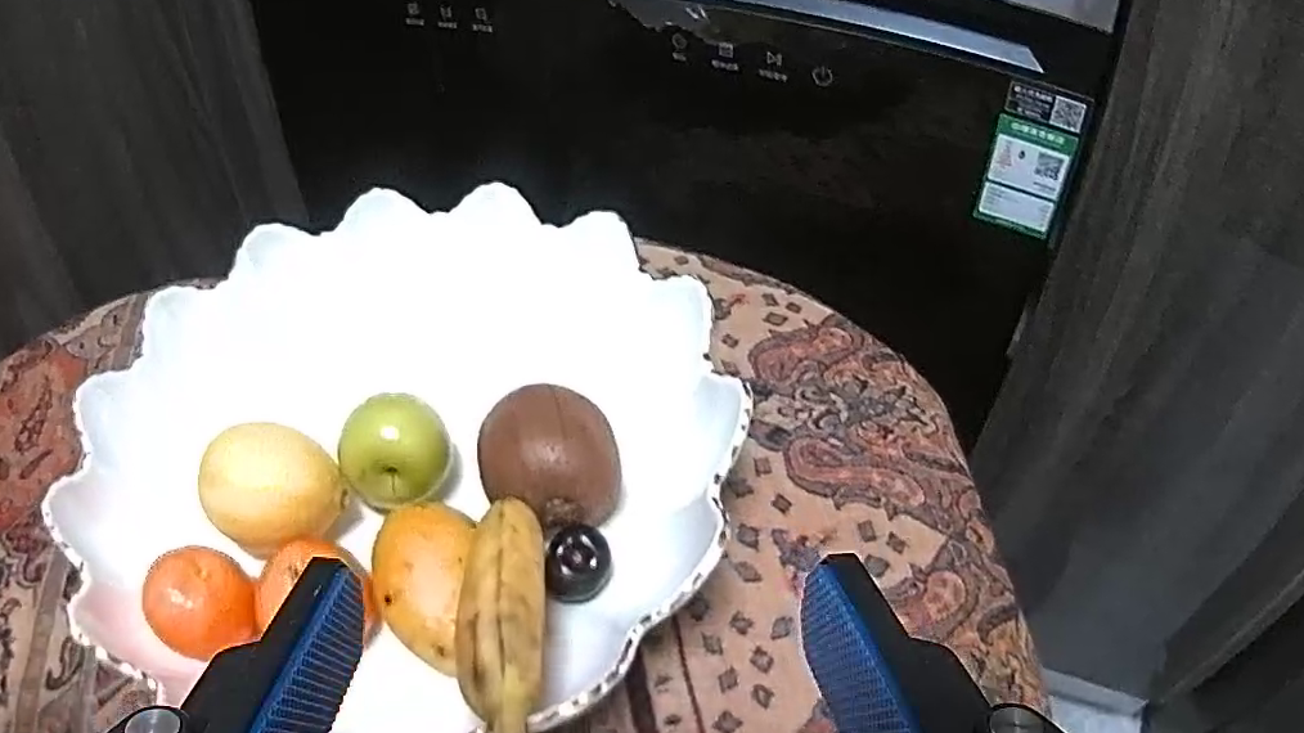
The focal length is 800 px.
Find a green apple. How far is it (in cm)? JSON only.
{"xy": [392, 448], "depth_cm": 31.1}
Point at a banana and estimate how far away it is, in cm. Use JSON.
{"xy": [506, 614], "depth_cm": 22.9}
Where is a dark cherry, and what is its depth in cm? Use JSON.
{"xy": [575, 560], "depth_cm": 28.6}
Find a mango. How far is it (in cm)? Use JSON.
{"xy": [422, 576], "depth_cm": 27.2}
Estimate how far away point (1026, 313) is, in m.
0.42
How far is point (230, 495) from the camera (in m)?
0.29
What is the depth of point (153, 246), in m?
0.60
